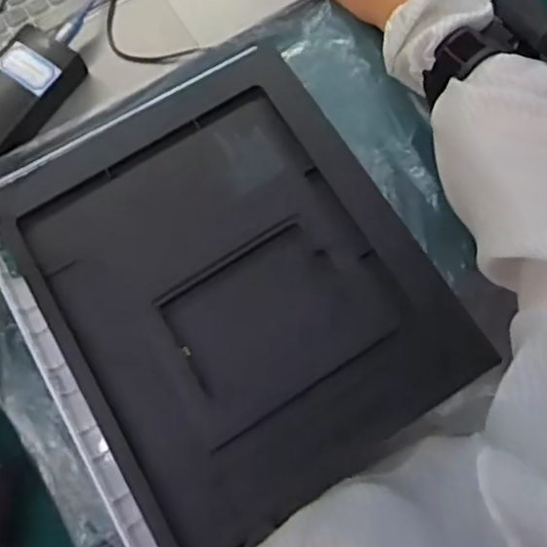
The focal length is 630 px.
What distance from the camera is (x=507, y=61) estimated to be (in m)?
0.407

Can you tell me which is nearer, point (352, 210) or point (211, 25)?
point (352, 210)

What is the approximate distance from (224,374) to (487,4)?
324mm

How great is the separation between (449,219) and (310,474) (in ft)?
0.684

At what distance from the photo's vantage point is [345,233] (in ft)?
1.469

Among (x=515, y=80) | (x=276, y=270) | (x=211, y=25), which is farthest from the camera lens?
(x=211, y=25)

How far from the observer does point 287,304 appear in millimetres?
439

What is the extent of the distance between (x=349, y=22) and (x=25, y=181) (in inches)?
11.42

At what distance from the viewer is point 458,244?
46.2 centimetres

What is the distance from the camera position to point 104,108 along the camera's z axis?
1.614ft

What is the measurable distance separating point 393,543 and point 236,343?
175 mm

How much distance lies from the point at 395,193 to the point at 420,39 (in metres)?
0.118

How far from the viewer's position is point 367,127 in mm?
500

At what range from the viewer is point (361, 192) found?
1.501 ft

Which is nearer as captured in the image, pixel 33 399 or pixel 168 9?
pixel 33 399

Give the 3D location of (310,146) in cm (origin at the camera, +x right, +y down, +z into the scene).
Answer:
(2.8, -9.6, 46.8)

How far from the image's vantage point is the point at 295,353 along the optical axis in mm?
432

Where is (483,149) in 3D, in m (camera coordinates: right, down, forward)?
(0.129, -0.076, 0.374)

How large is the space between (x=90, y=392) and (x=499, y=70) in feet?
1.140

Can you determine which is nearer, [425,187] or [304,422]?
[304,422]

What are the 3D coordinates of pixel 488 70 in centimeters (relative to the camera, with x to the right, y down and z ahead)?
(14.4, -13.5, 40.2)

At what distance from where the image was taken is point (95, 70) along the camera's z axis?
505mm

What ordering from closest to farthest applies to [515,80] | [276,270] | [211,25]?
[515,80], [276,270], [211,25]
